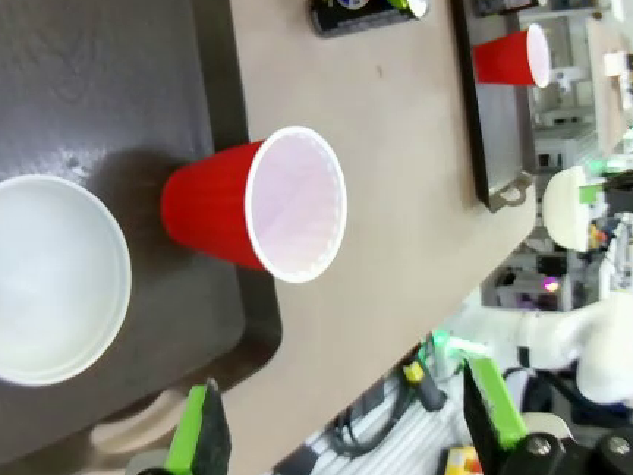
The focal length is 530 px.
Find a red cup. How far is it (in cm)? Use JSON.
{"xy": [517, 59], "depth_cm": 78.2}
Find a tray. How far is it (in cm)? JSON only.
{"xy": [46, 37], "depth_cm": 30.3}
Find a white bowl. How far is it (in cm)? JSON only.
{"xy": [35, 271], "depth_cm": 29.2}
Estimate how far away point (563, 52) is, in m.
3.703
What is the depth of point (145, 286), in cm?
36.2
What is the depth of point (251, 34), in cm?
45.5
